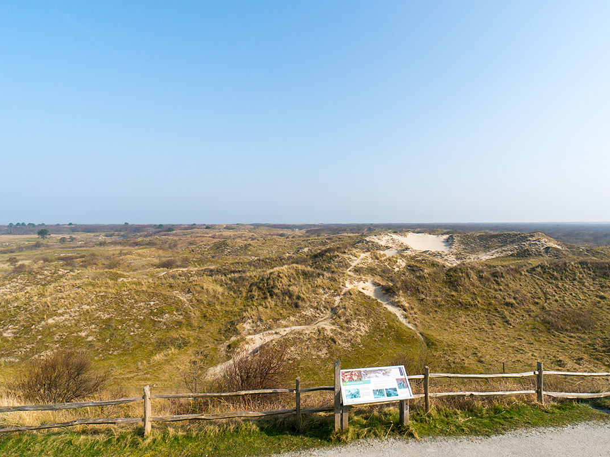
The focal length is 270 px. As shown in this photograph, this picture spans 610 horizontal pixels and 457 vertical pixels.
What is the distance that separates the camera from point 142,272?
3940 cm

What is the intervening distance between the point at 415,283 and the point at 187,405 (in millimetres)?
28775

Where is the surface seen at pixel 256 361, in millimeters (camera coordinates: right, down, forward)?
(-2235, 6156, 12174)

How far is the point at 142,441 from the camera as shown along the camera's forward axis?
6955mm

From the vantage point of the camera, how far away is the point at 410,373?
14997 mm

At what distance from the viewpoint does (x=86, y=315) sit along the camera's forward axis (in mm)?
20677

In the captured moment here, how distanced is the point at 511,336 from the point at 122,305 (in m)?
33.6

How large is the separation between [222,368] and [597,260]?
51340mm

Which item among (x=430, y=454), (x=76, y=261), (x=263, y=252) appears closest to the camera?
(x=430, y=454)

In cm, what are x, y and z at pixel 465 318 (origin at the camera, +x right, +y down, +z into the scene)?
(1560, 890, 2677)

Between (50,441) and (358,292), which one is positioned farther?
(358,292)

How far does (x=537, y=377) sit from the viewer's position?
928 centimetres

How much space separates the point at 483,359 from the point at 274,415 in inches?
699

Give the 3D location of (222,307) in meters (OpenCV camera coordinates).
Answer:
(-8.08, 7.68, 25.56)

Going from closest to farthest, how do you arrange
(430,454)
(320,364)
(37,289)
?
1. (430,454)
2. (320,364)
3. (37,289)

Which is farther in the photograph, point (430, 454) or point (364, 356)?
point (364, 356)

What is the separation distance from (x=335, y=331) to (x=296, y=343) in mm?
3664

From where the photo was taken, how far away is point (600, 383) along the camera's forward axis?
1214 centimetres

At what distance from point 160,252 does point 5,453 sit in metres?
61.8

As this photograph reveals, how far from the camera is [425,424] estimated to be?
25.9 feet

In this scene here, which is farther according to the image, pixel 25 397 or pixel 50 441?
pixel 25 397

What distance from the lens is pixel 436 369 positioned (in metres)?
17.9

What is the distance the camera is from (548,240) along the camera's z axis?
58.4 m
